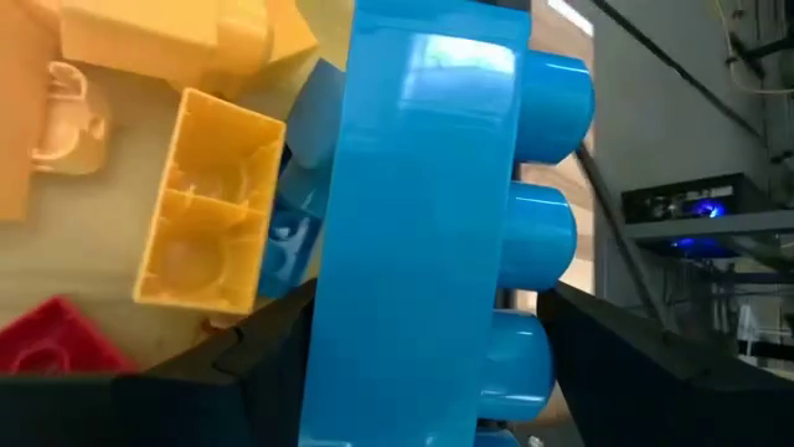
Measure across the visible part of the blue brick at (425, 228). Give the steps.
Actual size: about 3.5 cm
Opposite edges: (326, 215), (501, 238)
Apparent size = sqrt((501 - 326)^2 + (238 - 215)^2) = 177 px
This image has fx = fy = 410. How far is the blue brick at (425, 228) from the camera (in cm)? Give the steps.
Distance from the camera = focal length * actual size / apparent size = 410 * 3.5 / 177 = 8.1 cm
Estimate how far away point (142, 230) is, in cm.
16.3
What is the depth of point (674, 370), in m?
0.06
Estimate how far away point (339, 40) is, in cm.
22.4
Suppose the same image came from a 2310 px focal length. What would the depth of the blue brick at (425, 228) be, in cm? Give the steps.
Distance from the camera = focal length * actual size / apparent size = 2310 * 3.5 / 177 = 45.7 cm
